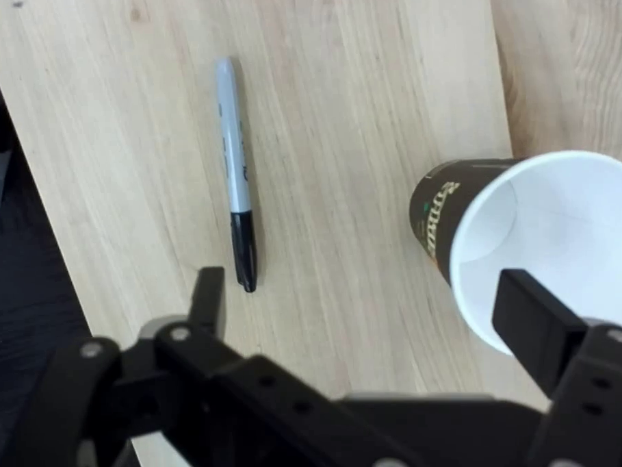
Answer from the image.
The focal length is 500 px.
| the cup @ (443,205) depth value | 25 cm |
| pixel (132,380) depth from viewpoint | 11 cm |
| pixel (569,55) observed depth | 30 cm |
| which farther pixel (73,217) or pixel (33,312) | pixel (33,312) |
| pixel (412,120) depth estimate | 30 cm |
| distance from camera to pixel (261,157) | 30 cm |
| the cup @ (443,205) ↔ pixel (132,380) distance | 18 cm |
